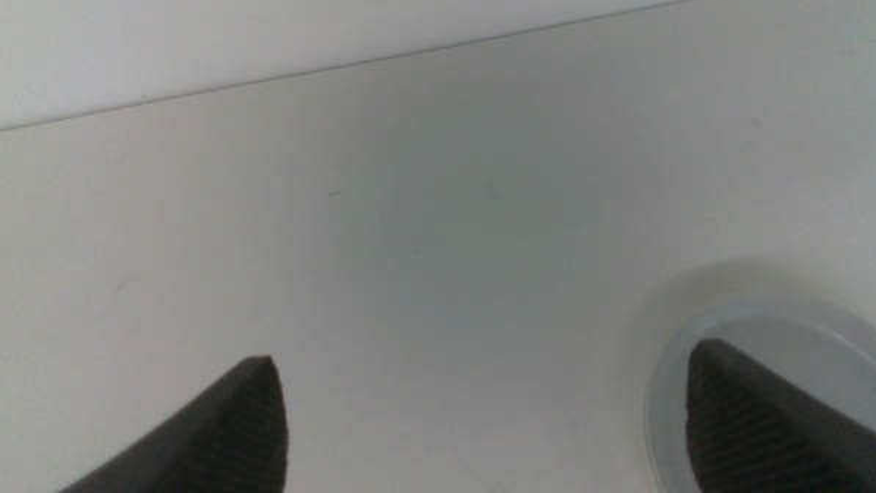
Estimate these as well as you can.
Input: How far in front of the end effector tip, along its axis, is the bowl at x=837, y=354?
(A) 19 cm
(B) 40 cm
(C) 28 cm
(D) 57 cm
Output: (C)
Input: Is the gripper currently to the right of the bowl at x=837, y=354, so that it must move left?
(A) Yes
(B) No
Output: (B)
